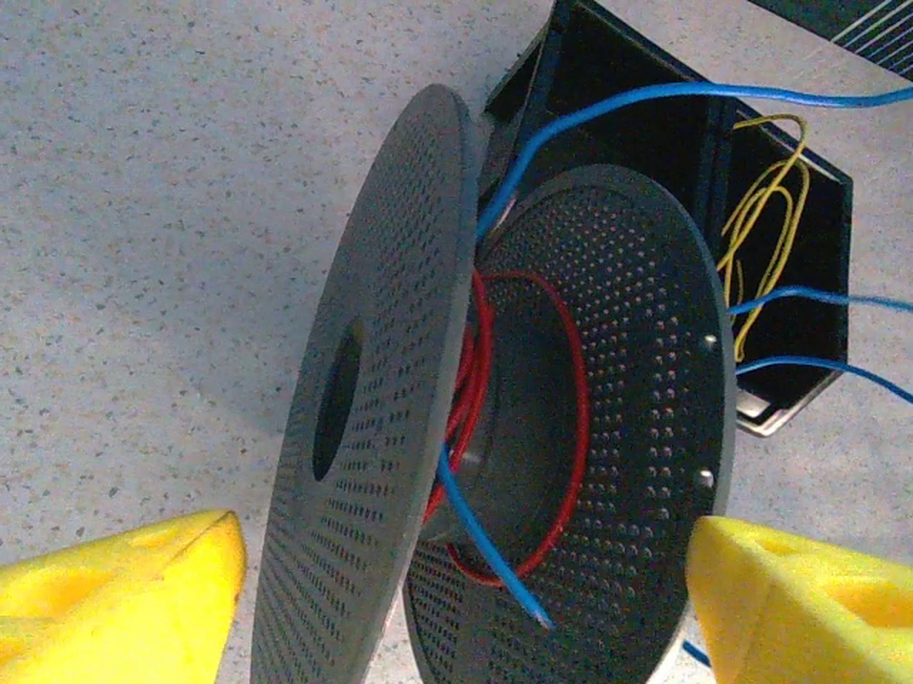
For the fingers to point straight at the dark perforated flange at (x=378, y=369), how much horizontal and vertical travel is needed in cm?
left 2.0 cm, then up 1.0 cm
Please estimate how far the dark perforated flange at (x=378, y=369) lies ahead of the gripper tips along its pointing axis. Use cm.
4.2 cm
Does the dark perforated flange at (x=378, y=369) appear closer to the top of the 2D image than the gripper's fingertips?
yes
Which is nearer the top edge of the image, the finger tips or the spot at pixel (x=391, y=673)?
the finger tips
